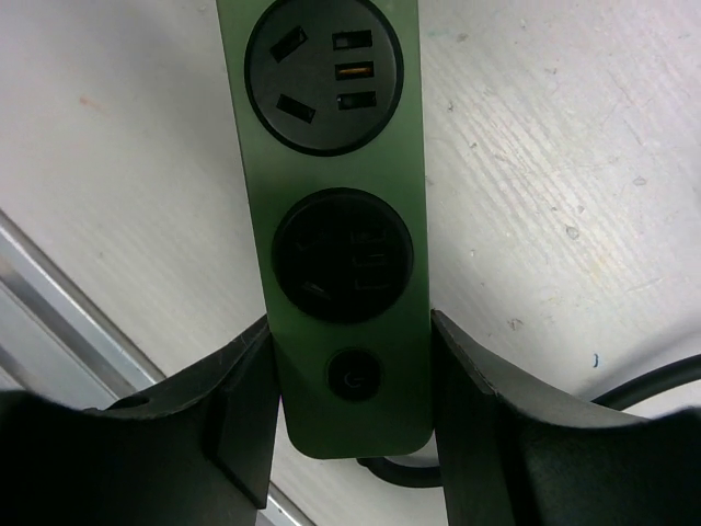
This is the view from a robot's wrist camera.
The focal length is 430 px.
Depth reading at pixel <48, 156>? Use a full sentence.
=> Pixel <48, 156> lies at roughly 15.2 centimeters from the camera.
Depth reading at pixel <196, 377>? Use a full sentence.
=> Pixel <196, 377> lies at roughly 8.8 centimeters from the camera.
Depth reading at pixel <612, 366>? Use a full sentence.
=> Pixel <612, 366> lies at roughly 14.9 centimeters from the camera.
Depth reading at pixel <272, 313>? Use a full sentence.
=> Pixel <272, 313> lies at roughly 12.4 centimeters from the camera.
